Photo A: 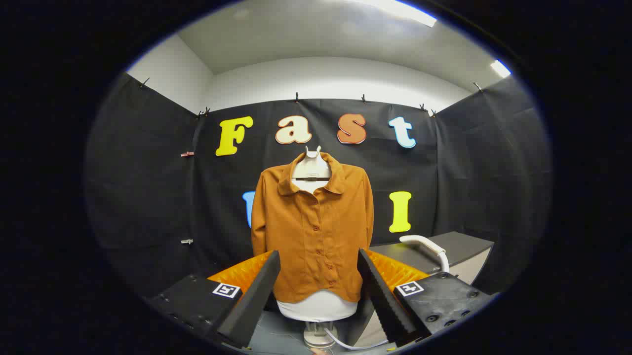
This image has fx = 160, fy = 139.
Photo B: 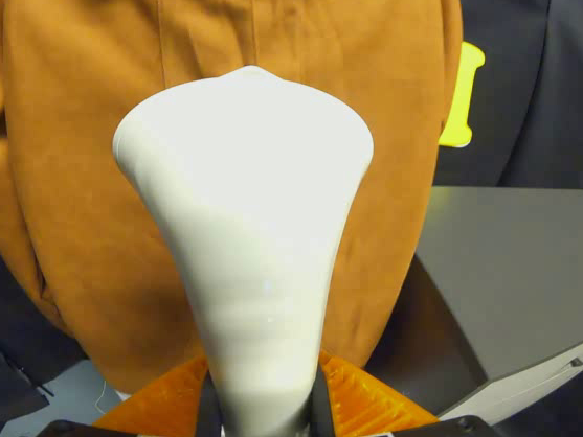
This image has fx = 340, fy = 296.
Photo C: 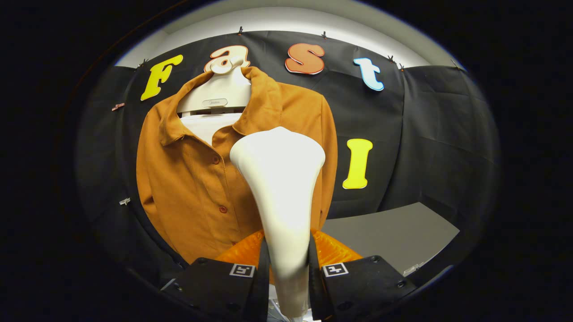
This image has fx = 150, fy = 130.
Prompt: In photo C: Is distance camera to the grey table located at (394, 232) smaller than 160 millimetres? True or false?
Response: False

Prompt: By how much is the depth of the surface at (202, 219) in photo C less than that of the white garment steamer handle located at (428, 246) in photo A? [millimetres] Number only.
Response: 209

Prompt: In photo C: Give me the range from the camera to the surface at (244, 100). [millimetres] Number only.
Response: 219

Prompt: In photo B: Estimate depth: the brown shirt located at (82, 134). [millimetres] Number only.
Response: 194

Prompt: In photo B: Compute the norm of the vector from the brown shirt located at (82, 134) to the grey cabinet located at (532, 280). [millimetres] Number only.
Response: 426

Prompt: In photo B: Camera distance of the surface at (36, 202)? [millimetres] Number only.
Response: 205

